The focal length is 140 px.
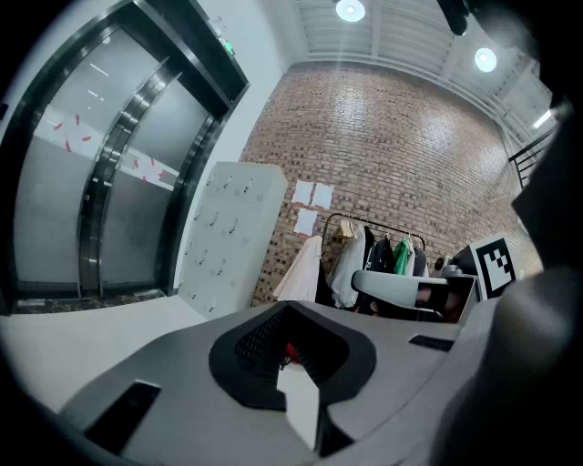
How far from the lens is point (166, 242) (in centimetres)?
135.1

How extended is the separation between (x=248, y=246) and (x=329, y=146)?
1647mm

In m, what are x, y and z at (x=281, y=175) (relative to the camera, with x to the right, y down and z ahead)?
(-0.097, -0.612, 1.450)

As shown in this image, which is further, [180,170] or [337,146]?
[337,146]

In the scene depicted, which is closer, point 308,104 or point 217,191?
point 217,191

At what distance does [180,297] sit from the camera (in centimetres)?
140.3

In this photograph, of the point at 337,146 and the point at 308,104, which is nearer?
the point at 337,146

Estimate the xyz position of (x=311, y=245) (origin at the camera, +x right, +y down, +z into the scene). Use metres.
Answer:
(0.199, 0.139, 1.267)

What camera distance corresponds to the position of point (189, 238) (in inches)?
57.89

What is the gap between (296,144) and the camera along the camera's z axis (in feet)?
5.869

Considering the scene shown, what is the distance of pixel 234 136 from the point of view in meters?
1.743

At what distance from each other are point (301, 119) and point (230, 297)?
265.2 cm

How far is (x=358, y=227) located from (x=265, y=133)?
203.3cm

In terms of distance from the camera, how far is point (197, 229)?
145.7cm

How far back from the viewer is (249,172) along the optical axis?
54.77 inches

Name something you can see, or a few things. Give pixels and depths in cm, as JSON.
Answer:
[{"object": "pale cabinet", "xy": [222, 237], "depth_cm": 135.2}]

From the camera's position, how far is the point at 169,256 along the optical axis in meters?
1.323

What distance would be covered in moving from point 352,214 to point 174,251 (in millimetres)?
2130
